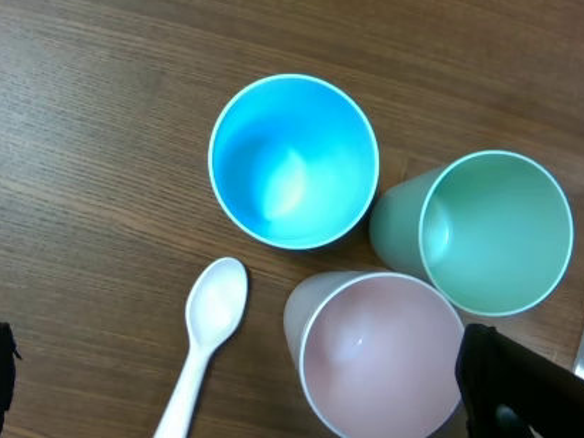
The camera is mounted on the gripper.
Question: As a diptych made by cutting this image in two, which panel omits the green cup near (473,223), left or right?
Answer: left

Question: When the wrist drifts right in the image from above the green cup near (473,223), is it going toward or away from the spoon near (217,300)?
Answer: away from

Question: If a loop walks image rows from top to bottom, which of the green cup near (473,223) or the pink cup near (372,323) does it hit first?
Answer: the green cup

